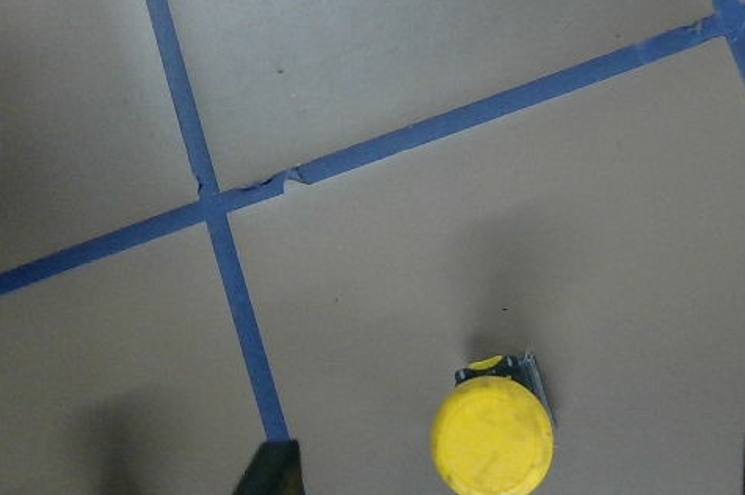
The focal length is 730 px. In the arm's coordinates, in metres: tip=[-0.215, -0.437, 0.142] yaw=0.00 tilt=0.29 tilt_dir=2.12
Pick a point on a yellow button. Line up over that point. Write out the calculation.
Yellow button: pixel (490, 437)
Where the gripper would land: (538, 412)
Error right in the image: about -0.015 m
Error up in the image: about -0.008 m
Image right, in the arm's axes = (cos(yaw), sin(yaw)) = (cos(0.00), sin(0.00)) = (1.000, 0.000)
Image up, in the arm's axes = (-sin(yaw), cos(yaw)) = (0.000, 1.000)
Move = error right * image right + error up * image up = -0.015 * (1.000, 0.000) + (-0.008) * (0.000, 1.000) = (-0.015, -0.008) m
Goal = tip + move = (-0.215, -0.437) + (-0.015, -0.008) = (-0.230, -0.445) m
Length of the move = sqrt((-0.015)^2 + (-0.008)^2) = 0.017 m
Lined up to begin with (within 0.02 m)? 0.017 < 0.02, so yes
